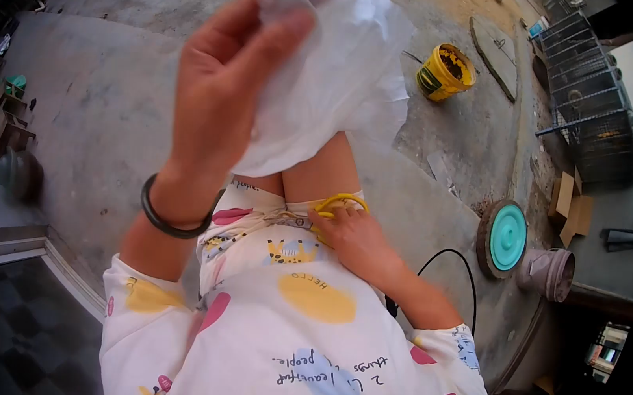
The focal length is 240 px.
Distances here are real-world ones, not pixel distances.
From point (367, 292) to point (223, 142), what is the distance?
281mm

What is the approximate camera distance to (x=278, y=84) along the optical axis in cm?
12.8

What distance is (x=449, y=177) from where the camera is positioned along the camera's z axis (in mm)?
1136

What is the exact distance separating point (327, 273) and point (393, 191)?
744mm

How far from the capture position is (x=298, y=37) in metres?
0.106

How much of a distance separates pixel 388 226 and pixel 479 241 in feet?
1.773

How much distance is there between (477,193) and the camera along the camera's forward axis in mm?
1177

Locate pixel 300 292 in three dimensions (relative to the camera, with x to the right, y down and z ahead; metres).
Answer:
(-0.020, 0.127, 0.306)

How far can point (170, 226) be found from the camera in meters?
0.176

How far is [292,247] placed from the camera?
1.274ft

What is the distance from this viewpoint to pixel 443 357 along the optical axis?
246 mm

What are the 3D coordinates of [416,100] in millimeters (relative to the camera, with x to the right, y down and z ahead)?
(540, -522, 1148)

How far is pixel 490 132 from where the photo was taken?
1246mm

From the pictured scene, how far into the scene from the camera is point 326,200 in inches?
17.00

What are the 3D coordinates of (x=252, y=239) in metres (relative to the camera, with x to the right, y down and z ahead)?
(-0.108, 0.072, 0.398)

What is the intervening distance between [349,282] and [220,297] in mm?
182

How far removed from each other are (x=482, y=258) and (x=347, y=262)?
1067mm

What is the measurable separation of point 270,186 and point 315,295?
0.240 meters
